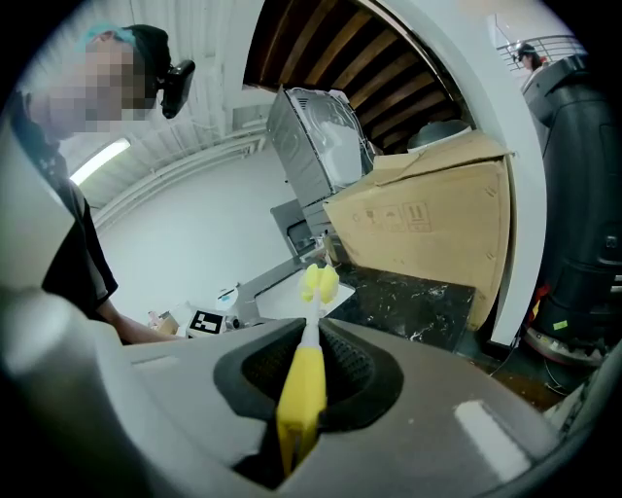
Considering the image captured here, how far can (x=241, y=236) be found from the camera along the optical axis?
2327 millimetres

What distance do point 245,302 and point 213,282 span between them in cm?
201.7

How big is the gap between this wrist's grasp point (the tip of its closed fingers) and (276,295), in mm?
573

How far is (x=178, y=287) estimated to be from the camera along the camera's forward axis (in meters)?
1.856

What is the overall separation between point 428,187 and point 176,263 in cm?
294.6

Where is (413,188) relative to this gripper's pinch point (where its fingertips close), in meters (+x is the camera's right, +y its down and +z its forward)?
(0.194, -0.161, 0.125)

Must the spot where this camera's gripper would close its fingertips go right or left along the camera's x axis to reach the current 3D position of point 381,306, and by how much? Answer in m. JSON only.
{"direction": "right", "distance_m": 0.173}

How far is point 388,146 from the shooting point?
1899 mm

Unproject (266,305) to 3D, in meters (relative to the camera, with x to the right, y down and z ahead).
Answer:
(-0.191, 0.247, 0.567)

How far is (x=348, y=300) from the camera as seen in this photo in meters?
0.401

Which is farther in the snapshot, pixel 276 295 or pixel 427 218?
pixel 276 295

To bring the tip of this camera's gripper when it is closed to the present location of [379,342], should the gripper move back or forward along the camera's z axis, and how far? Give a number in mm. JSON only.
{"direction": "back", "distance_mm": 42}

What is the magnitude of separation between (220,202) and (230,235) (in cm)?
59.1

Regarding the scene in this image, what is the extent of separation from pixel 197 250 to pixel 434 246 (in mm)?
2762

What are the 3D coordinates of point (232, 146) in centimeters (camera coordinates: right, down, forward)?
(-124.0, -154.5, 184.1)

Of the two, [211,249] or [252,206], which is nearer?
[211,249]

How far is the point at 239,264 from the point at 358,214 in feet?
7.830

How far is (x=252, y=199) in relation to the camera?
7.841ft

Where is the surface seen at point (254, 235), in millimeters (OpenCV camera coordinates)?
(-1012, -180, 2415)

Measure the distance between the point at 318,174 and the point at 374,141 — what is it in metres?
1.805

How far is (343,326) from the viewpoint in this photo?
0.095 meters

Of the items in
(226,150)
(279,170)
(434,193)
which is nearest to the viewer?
(434,193)

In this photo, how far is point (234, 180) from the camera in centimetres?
224.8

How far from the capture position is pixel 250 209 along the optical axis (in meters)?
2.378

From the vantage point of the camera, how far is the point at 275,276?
828mm

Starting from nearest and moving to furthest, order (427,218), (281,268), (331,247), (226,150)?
(427,218) → (331,247) → (281,268) → (226,150)

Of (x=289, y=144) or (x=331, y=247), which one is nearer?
(x=331, y=247)
